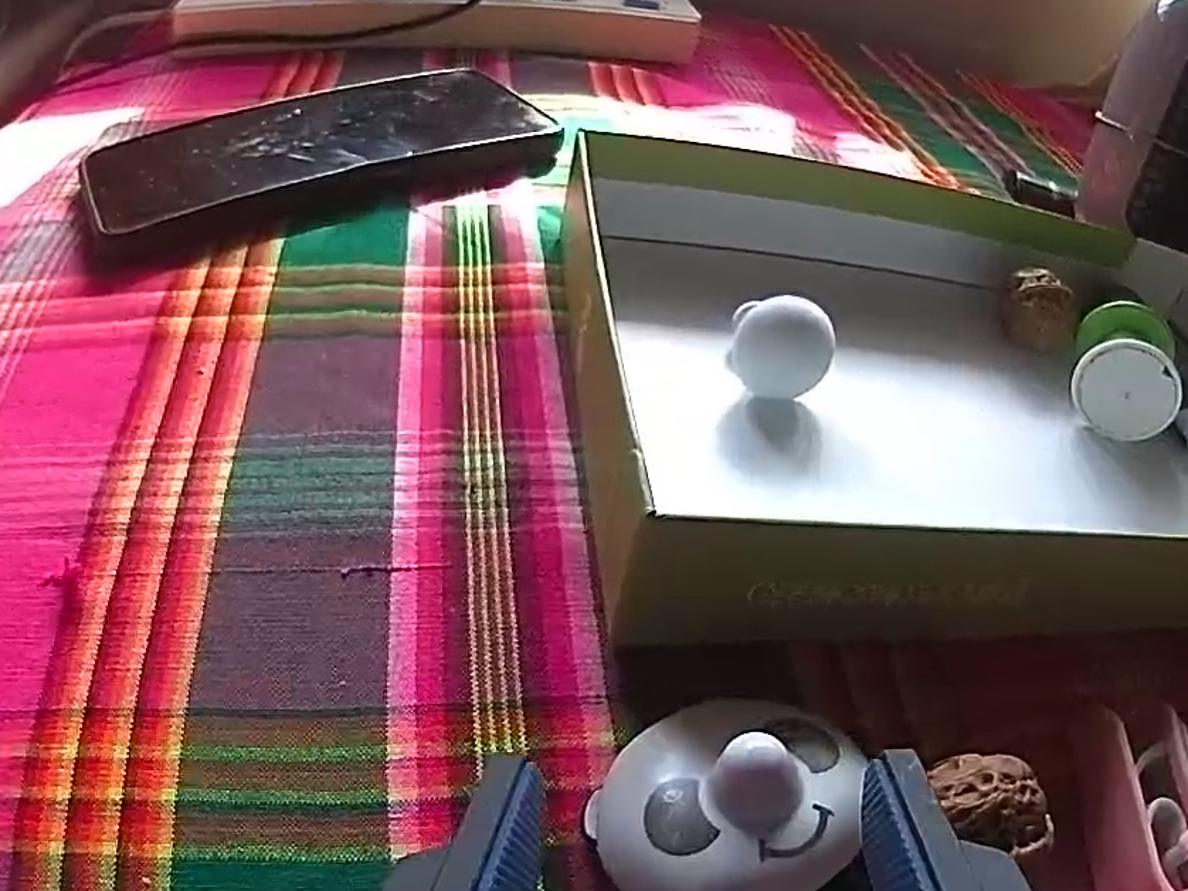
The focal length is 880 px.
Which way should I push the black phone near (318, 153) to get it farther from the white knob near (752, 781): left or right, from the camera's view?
Left.
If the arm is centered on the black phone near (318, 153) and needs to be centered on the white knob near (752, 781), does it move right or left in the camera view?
Right.
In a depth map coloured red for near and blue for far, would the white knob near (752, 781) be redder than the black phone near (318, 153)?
Yes.
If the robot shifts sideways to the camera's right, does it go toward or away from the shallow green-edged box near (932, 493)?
Toward.
